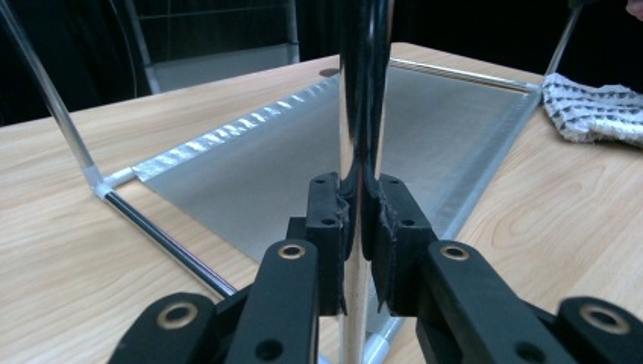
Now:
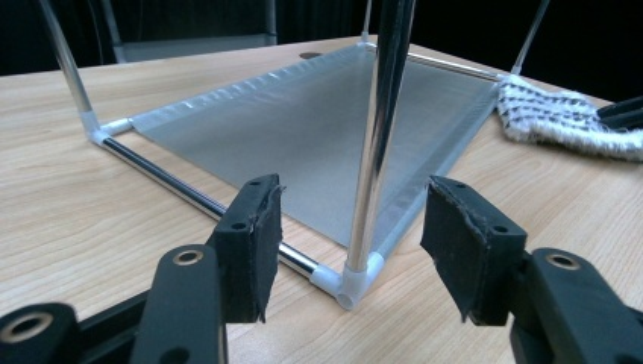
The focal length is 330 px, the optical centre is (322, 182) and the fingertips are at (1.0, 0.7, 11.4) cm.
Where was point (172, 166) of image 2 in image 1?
[168, 220]
